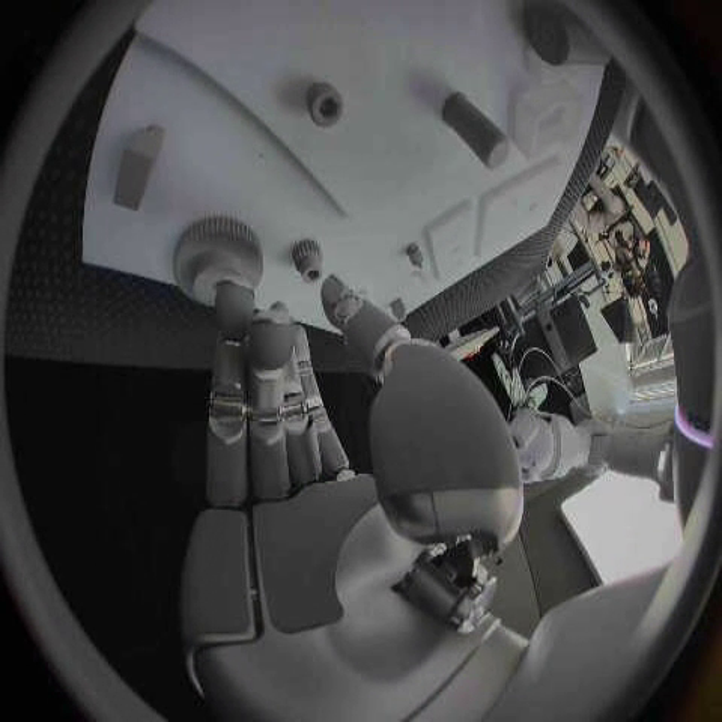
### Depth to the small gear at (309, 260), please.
Approximately 13.1 cm.

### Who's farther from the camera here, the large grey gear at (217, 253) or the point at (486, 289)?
That's the point at (486, 289).

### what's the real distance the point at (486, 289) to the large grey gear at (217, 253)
51.1 cm or so.

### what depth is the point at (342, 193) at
I'd say 10.1 cm.

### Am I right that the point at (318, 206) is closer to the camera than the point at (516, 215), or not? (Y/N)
Y.

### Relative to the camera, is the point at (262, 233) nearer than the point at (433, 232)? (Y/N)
Y.

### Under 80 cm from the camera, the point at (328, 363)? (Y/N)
Y.

